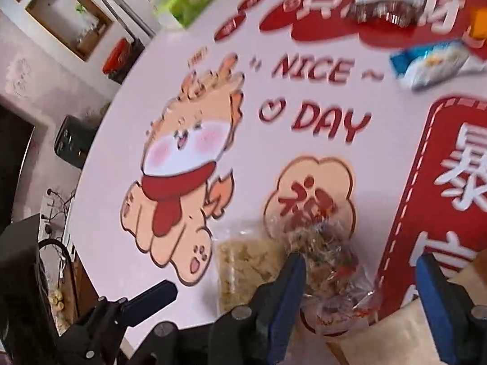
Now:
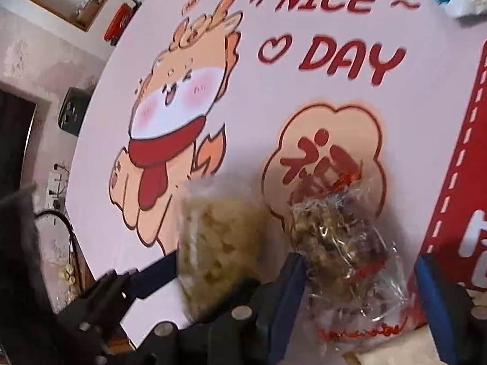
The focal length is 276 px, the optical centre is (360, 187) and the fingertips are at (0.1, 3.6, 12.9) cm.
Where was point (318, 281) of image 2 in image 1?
[309, 283]
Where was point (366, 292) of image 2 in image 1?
[342, 290]
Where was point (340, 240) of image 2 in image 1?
[323, 253]
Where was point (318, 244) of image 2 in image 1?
[307, 257]
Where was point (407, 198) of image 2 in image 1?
[371, 224]
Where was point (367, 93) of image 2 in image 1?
[342, 150]
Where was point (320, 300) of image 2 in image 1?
[308, 297]
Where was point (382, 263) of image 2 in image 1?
[354, 268]
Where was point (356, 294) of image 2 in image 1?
[335, 291]
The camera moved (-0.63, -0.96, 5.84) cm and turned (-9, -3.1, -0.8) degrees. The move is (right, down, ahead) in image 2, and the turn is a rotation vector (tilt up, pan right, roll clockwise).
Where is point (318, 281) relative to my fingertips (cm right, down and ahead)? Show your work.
Same point in image 1: (309, 283)
Lens distortion: small
Corrected for the turn = (309, 283) rotated by (9, 3.1, 0.8) degrees = (325, 235)
Parallax in y = 235 − 281 = -46 px
Pixels from centre = 235 − 187 = 48 px
Depth = (focal length × move down − pixels from centre × move ahead) ÷ parallax = (276 × (-0.96) − 48 × 5.84) ÷ (-46) = (-264.96 − 280.32) ÷ (-46) = -545.28 ÷ (-46) = 11.9 cm
Right of the camera ≈ -1.9 cm
Down from the camera ≈ 4.2 cm
From the fingertips = (right, down, depth) − fingertips = (-1.9, 4.2, 11.9) − (0.1, 3.6, 12.9) = (-2.0, 0.6, -1.0) cm
Between the fingers? yes
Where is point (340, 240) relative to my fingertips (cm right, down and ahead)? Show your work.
Same point in image 1: (323, 253)
Lens distortion: small
Corrected for the turn = (323, 253) rotated by (9, 3.1, 0.8) degrees = (338, 208)
Parallax in y = 208 − 240 = -32 px
Pixels from centre = 208 − 187 = 21 px
Depth = (focal length × move down − pixels from centre × move ahead) ÷ parallax = (276 × (-0.96) − 21 × 5.84) ÷ (-32) = (-264.96 − 122.64) ÷ (-32) = -387.6 ÷ (-32) = 12.1 cm
Right of the camera = (x − centre x) × depth ÷ focal length = (340 − 360) × 12.1 ÷ 276 = -0.9 cm
Down from the camera = (y − centre y) × depth ÷ focal length = (240 − 187) × 12.1 ÷ 276 = 2.3 cm
From the fingertips = (right, down, depth) − fingertips = (-0.9, 2.3, 12.1) − (0.1, 3.6, 12.9) = (-1.0, -1.3, -0.8) cm
Between the fingers? maybe
